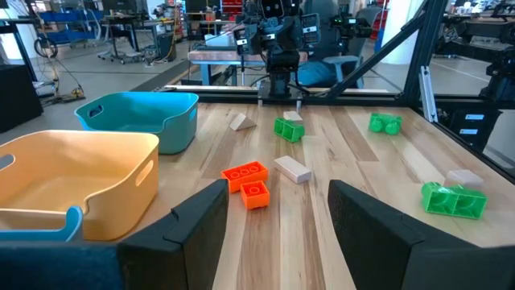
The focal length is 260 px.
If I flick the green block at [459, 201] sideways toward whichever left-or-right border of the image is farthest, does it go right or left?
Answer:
Left
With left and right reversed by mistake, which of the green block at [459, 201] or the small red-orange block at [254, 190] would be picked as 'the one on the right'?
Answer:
The small red-orange block
